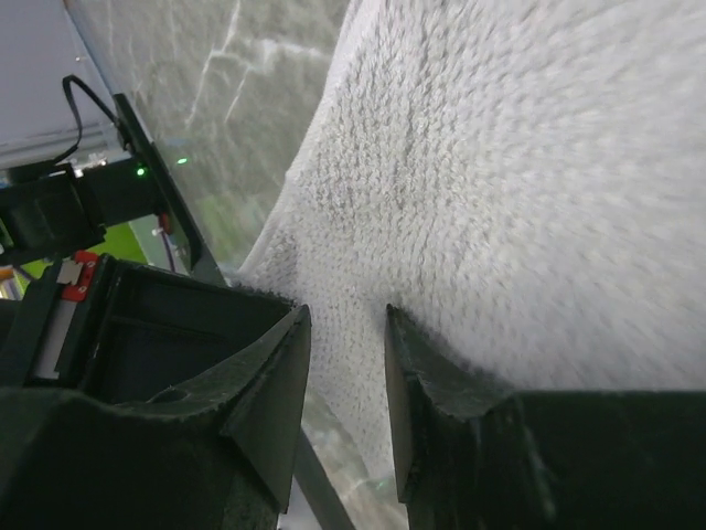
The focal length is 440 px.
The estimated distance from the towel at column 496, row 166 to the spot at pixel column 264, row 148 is 5.7 in.
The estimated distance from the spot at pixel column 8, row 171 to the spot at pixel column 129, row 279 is 11.9 in.
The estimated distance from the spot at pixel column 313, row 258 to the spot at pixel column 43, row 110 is 27.1 in.
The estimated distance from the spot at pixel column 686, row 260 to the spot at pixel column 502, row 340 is 2.1 in.
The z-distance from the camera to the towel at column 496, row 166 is 4.1 in.
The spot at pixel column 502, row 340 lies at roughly 4.9 in from the camera.
